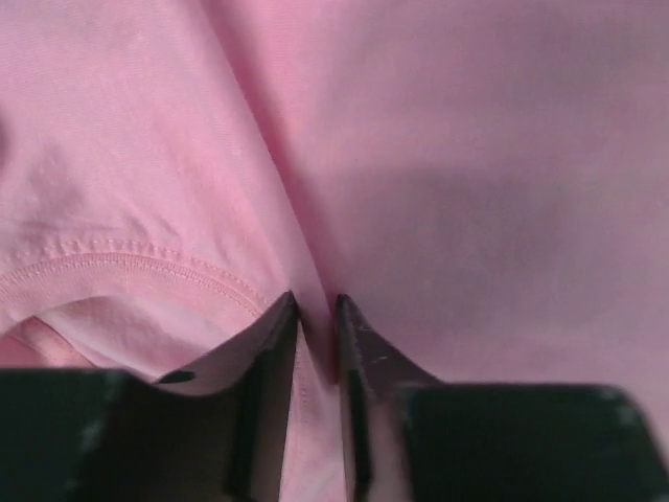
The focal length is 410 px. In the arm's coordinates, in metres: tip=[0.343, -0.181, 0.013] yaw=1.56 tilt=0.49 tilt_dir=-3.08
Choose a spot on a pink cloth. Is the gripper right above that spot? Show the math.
Pink cloth: pixel (450, 162)
Where the gripper would land: (316, 302)
Offset right in the image ≈ 0.041 m
Offset up in the image ≈ 0.052 m
Image right, in the arm's axes = (cos(yaw), sin(yaw)) = (cos(1.56), sin(1.56)) = (0.011, 1.000)
Image up, in the arm's axes = (-sin(yaw), cos(yaw)) = (-1.000, 0.011)
Move = offset right × image right + offset up × image up = 0.041 × (0.011, 1.000) + 0.052 × (-1.000, 0.011) = (-0.052, 0.042) m
Goal = tip + move = (0.343, -0.181) + (-0.052, 0.042) = (0.291, -0.139) m
Distance to move = √((-0.052)² + 0.042²) = 0.067 m
Lined up (within 0.02 m)? 0.067 ≥ 0.02, so no
